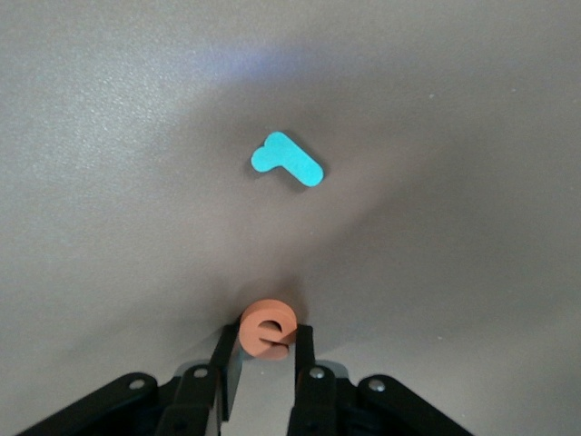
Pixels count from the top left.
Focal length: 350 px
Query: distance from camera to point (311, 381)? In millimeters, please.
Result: Depth: 113mm.
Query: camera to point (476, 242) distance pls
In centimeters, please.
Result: Its depth is about 15.4cm.
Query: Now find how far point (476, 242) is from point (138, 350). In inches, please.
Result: Somewhere around 6.2in.
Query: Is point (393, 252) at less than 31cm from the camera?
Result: yep
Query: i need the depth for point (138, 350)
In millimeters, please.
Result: Looks like 157mm.
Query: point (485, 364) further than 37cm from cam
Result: nope
